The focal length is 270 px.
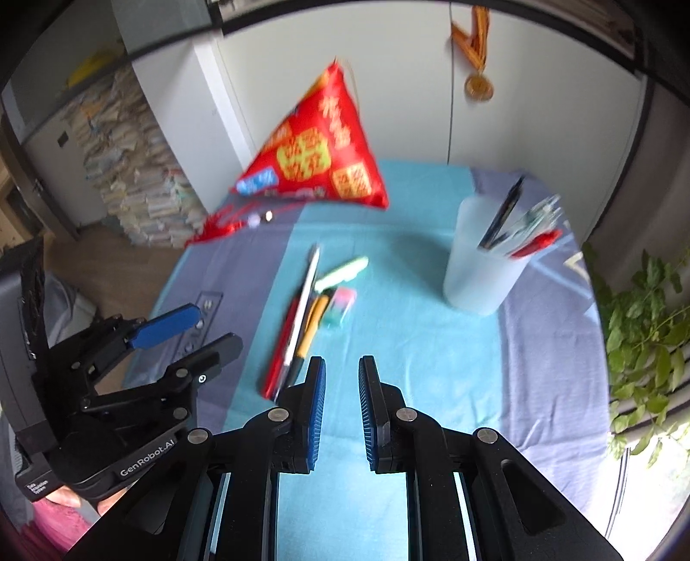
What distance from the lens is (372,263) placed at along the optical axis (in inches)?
11.67

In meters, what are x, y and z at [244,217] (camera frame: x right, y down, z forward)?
(-0.153, -0.120, 0.381)

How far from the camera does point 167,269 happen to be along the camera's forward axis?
3.801 feet

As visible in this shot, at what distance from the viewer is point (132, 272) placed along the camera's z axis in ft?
3.959

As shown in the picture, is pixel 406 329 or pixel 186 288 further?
pixel 186 288

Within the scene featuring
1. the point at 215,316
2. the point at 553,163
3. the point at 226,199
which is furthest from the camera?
the point at 553,163

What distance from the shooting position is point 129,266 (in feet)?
4.074

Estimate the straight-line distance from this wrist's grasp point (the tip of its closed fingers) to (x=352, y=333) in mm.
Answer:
127

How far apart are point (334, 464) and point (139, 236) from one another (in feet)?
5.485

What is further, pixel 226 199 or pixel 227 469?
pixel 226 199

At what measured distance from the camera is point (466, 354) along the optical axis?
0.225 meters

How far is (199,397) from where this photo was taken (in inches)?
9.25

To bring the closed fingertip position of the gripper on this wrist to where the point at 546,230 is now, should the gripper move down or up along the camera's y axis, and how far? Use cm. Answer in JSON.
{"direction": "up", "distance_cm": 8.1}

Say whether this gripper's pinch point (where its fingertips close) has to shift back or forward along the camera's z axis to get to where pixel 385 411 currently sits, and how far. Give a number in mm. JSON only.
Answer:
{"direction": "back", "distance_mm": 49}

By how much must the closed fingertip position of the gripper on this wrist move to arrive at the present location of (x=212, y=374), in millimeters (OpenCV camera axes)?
(-78, 10, 9)

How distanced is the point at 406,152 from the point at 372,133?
97 mm

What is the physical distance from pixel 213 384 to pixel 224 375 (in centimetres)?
1.7

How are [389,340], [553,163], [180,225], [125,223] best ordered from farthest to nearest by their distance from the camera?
[125,223], [180,225], [553,163], [389,340]

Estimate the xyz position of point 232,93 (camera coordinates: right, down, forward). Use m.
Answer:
(-0.280, -0.510, 0.489)

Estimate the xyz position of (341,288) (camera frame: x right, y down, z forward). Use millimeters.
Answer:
(-1, -7, 274)

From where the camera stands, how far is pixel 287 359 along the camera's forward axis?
228 millimetres

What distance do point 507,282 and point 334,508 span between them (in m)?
0.237

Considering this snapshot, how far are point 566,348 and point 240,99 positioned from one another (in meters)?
0.808

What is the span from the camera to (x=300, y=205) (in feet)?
1.223

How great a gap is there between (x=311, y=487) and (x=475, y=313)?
224mm

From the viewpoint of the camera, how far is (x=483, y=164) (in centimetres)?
54.4

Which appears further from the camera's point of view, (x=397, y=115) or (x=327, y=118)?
(x=397, y=115)
